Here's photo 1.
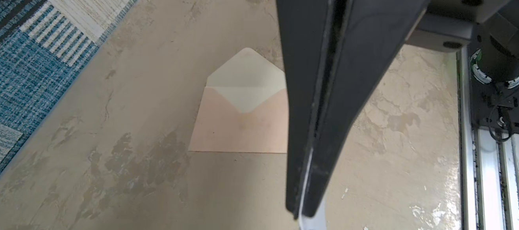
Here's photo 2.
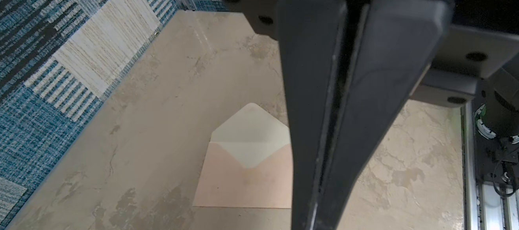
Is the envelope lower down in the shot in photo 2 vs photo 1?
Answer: yes
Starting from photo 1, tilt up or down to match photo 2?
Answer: up
